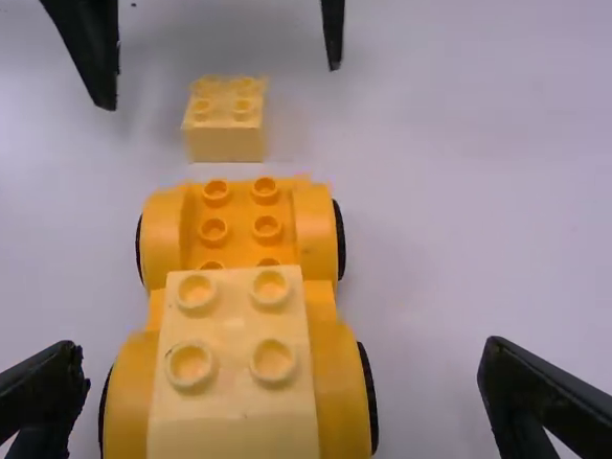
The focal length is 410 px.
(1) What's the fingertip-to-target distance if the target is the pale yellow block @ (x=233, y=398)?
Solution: Approx. 1.9 centimeters
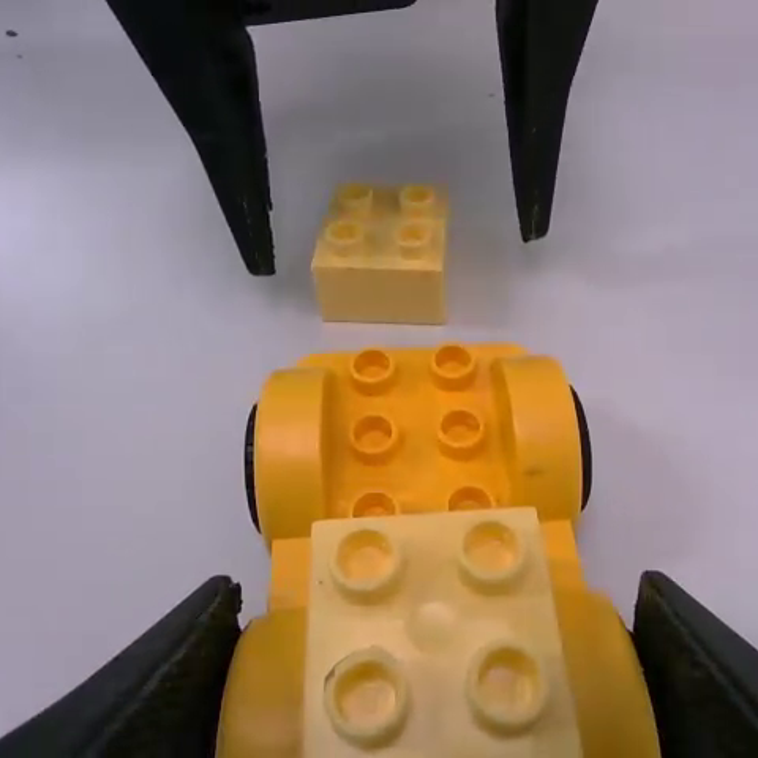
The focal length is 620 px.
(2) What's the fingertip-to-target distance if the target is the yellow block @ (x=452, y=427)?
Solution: Approx. 3.6 centimeters
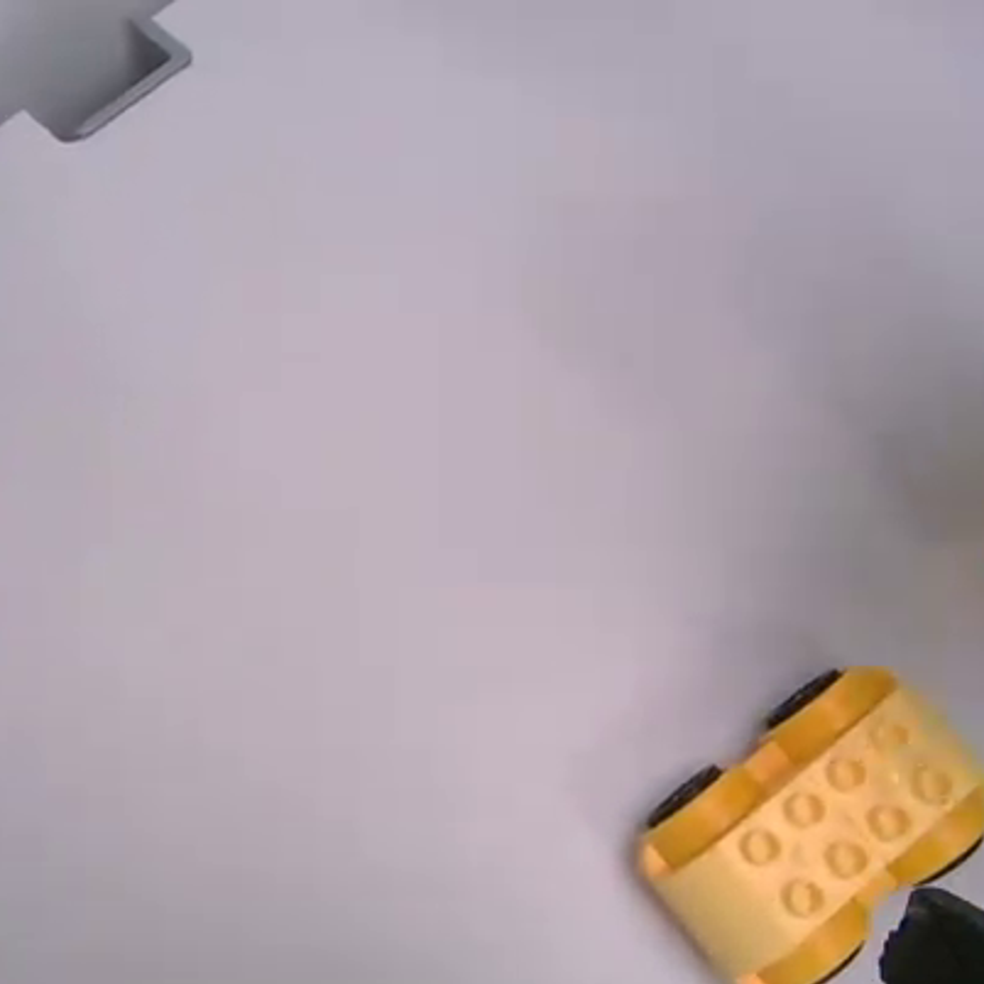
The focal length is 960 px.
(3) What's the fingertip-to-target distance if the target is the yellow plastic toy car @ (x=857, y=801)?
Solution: Approx. 19.7 centimeters
